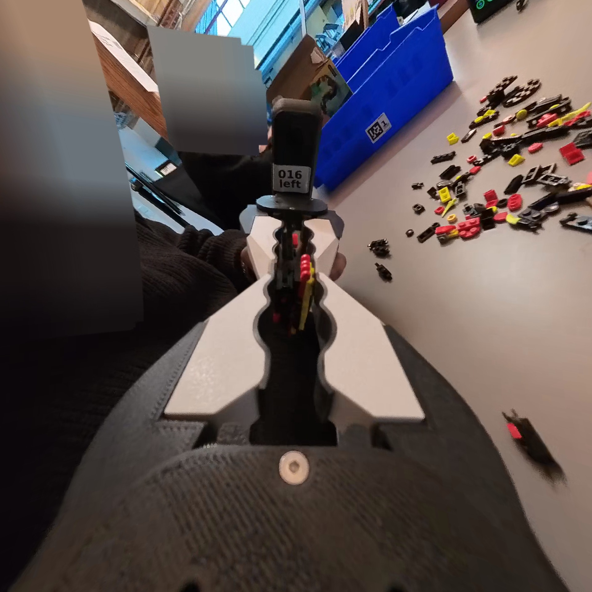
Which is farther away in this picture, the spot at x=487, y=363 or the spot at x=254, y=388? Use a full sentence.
Between the spot at x=487, y=363 and the spot at x=254, y=388, the one lying at greater depth is the spot at x=487, y=363.
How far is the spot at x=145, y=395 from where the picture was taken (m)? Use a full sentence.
The depth of the spot at x=145, y=395 is 0.068 m.
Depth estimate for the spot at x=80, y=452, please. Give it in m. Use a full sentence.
The camera depth at the spot at x=80, y=452 is 0.145 m.
